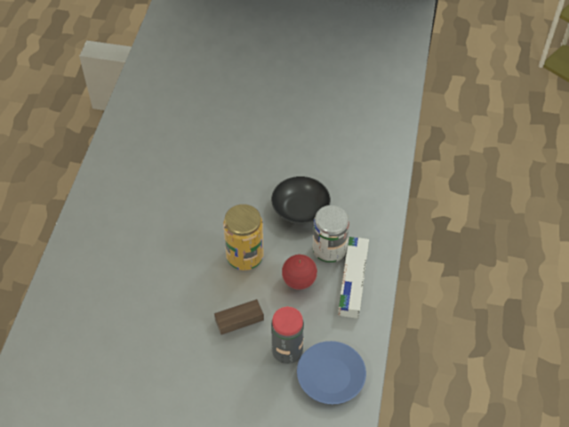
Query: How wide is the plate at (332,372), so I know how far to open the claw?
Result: Maybe 0.15 metres.
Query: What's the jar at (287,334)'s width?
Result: Looks like 0.07 metres.
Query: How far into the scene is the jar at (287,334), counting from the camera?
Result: I'd say 1.82 metres.
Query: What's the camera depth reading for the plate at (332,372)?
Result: 1.90 metres.
